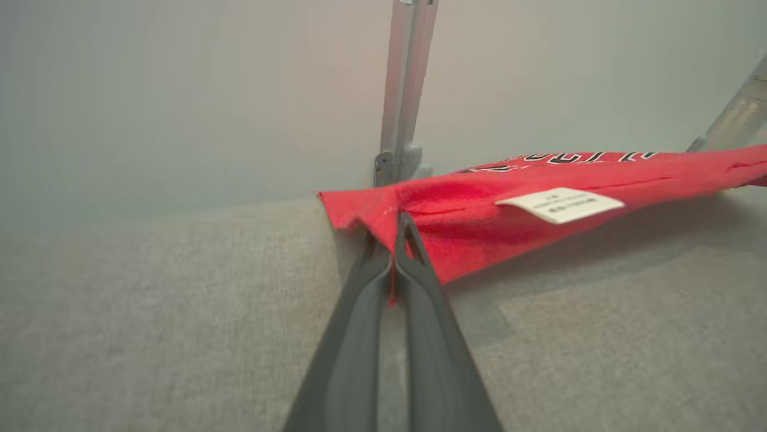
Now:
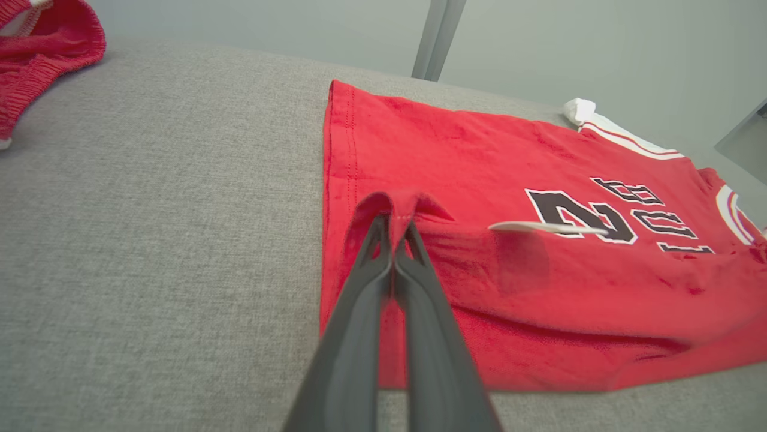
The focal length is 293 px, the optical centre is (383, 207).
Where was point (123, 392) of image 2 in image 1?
out of view
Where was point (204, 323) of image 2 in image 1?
out of view
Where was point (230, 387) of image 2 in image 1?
out of view
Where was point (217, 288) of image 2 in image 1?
out of view
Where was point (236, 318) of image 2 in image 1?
out of view
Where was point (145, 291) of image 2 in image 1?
out of view
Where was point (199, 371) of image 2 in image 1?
out of view
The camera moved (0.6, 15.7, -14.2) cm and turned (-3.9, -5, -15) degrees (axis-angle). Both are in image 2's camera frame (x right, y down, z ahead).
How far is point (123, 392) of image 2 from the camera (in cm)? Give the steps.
Match in image 1: out of view, so can't triangulate
Depth ≈ 9.6 cm
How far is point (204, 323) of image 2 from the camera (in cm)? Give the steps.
Match in image 1: out of view, so can't triangulate
Depth ≈ 11.6 cm
